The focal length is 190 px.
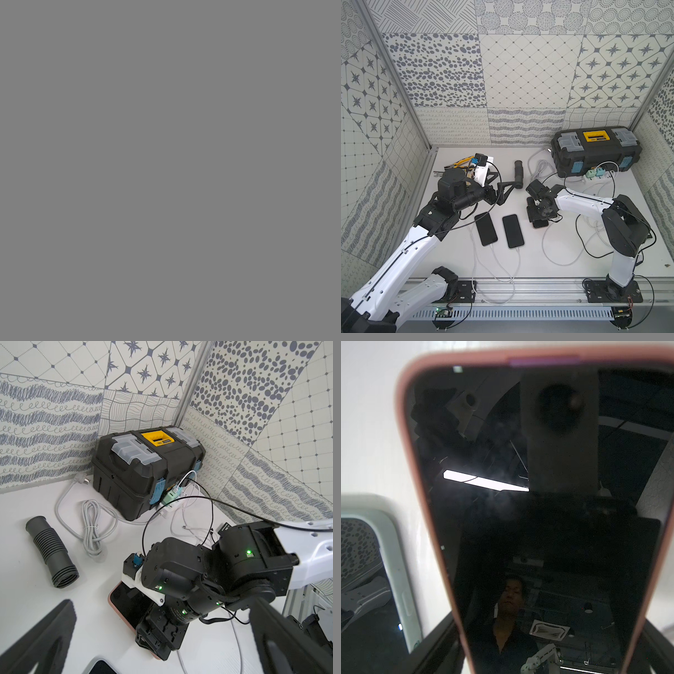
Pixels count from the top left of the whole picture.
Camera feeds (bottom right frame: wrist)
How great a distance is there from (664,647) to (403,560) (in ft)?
0.458

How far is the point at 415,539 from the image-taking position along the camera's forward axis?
0.125 m

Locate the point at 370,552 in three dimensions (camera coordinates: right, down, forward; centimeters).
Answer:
(-7.6, 2.4, 12.3)

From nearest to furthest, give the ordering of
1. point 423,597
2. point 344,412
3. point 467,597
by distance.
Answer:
point 467,597
point 344,412
point 423,597

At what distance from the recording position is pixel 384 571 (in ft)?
0.411

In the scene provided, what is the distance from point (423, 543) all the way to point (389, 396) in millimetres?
75

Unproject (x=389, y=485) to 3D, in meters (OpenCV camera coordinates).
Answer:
(-0.064, -0.012, 0.118)

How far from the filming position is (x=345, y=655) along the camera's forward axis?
0.512ft

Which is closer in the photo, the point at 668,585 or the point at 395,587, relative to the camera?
the point at 668,585

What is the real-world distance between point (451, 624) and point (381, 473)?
0.084m

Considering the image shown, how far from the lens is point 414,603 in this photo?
0.460 feet

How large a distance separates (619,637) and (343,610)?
16.7cm

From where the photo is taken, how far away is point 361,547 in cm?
12.4

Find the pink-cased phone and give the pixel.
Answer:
(551,514)

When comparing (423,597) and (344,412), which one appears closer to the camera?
(344,412)

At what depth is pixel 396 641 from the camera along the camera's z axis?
0.141m

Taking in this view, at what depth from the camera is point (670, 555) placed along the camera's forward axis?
0.290 ft

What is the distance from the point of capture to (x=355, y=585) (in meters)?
0.134
